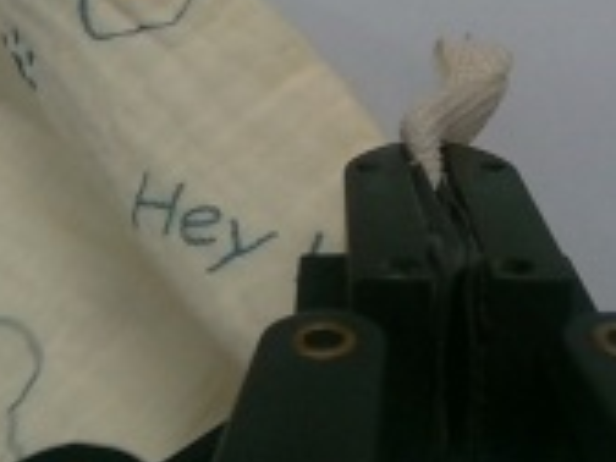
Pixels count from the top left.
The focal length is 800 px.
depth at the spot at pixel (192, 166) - 0.169 m
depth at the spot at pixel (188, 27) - 0.183 m
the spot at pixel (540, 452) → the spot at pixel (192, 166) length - 0.109 m
